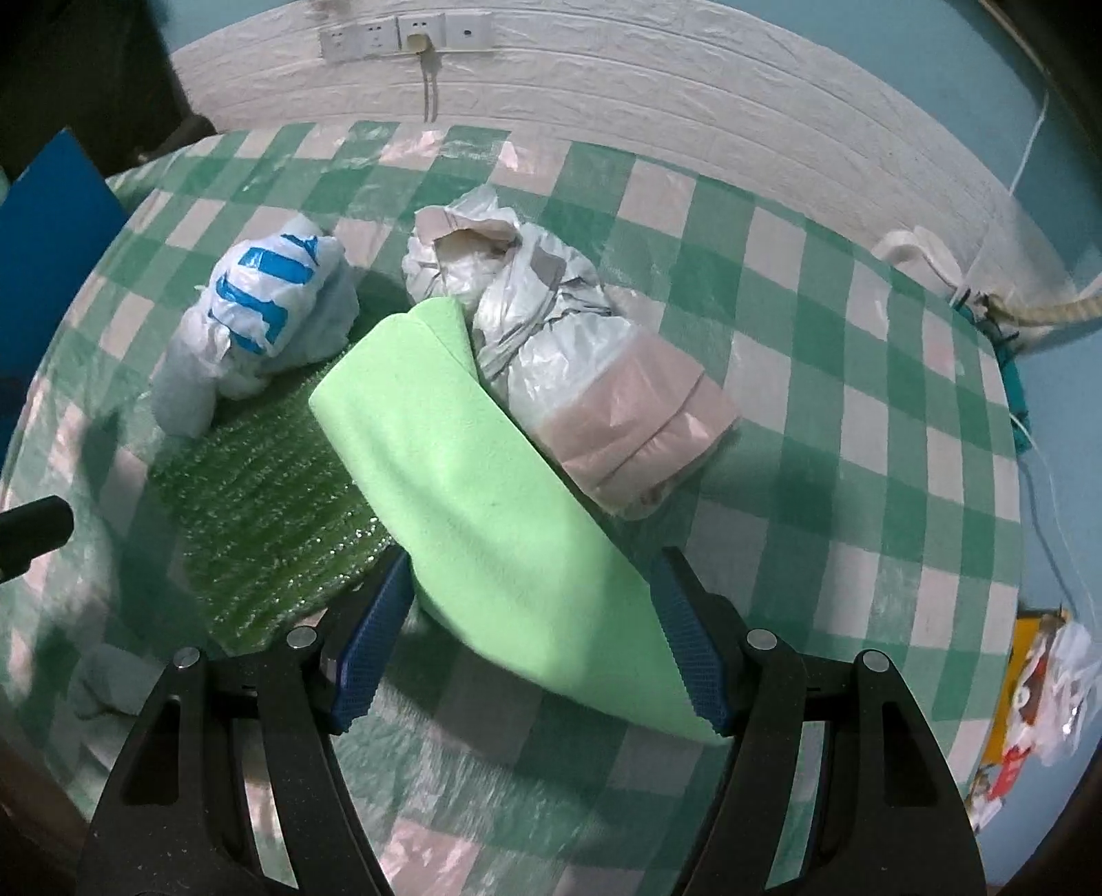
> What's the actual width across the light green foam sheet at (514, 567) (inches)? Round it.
2 inches.
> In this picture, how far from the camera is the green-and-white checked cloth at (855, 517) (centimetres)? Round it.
13 centimetres.
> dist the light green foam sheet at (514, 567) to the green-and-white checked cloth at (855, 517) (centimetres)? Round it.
14 centimetres.
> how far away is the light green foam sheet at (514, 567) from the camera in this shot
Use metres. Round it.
0.10 metres.
